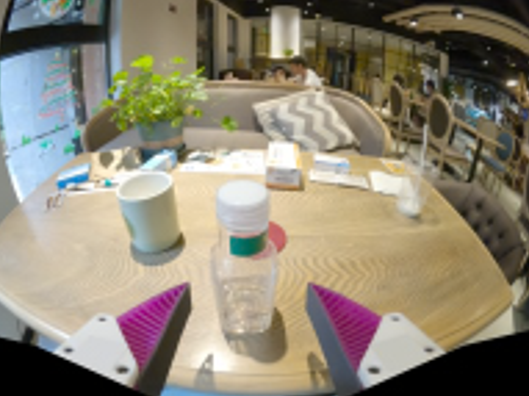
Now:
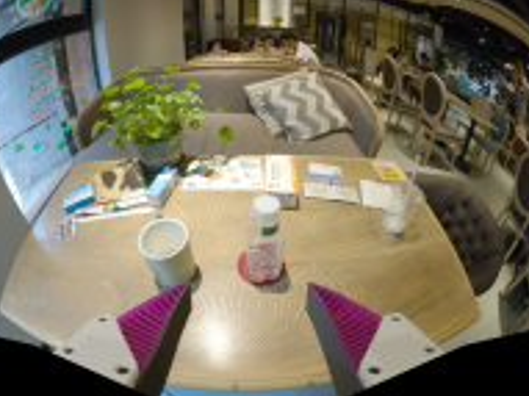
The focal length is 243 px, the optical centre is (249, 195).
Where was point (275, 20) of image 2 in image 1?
[286, 53]
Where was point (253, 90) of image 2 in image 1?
[261, 107]
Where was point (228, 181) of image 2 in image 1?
[228, 166]
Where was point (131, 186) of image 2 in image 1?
[127, 167]
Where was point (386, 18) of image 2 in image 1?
[393, 50]
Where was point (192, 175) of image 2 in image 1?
[191, 162]
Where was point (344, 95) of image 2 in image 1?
[352, 113]
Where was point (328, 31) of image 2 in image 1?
[337, 68]
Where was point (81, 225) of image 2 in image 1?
[70, 197]
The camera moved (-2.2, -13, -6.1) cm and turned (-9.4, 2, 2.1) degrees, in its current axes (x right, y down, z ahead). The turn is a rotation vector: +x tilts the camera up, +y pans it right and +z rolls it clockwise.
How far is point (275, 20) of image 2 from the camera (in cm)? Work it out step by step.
Match in image 1: (286, 53)
Lens distortion: too large to triangulate
Depth by eye ≈ 405.3 cm
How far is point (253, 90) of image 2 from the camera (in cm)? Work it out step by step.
Match in image 1: (261, 107)
Lens distortion: too large to triangulate
Depth by eye ≈ 140.4 cm
